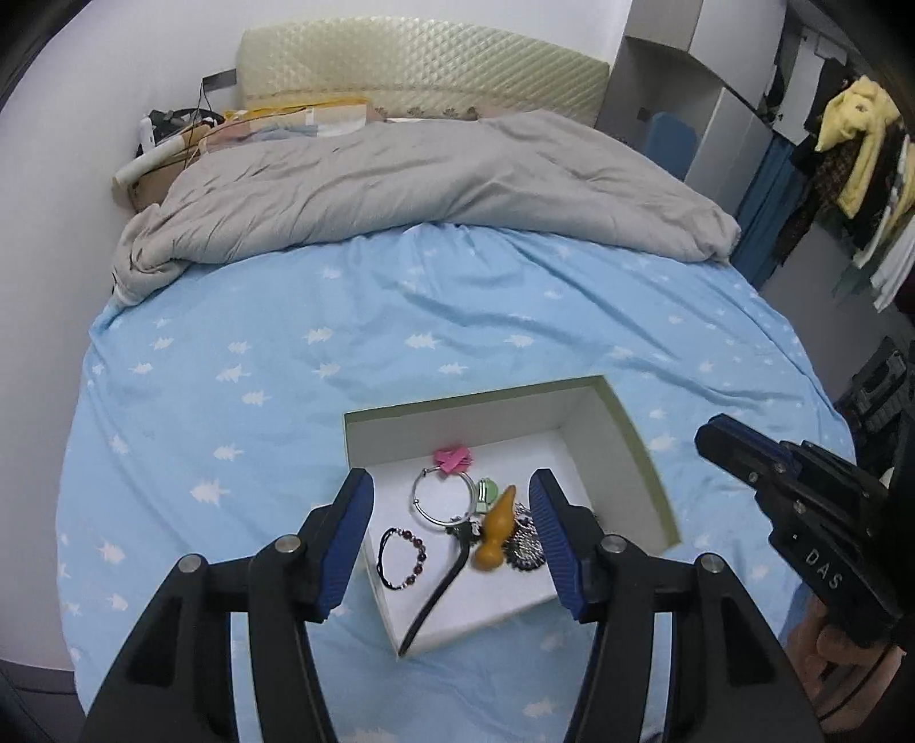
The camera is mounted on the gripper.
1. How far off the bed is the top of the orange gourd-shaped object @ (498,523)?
around 1.9 cm
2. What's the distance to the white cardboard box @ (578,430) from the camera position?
around 36.4 cm
